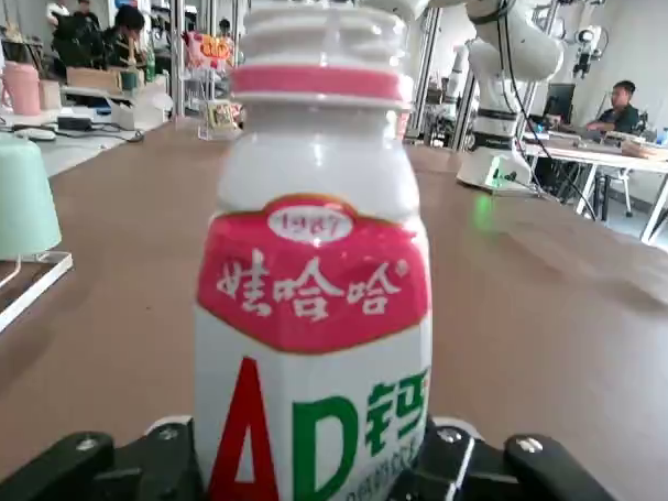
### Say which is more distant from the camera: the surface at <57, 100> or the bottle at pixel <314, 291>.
the surface at <57, 100>

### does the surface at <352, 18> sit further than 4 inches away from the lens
no

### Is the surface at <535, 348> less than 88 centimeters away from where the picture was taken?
yes

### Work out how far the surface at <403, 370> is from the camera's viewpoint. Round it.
9 centimeters

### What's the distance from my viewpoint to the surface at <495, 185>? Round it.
115 centimeters

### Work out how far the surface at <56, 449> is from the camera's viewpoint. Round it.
10 centimeters

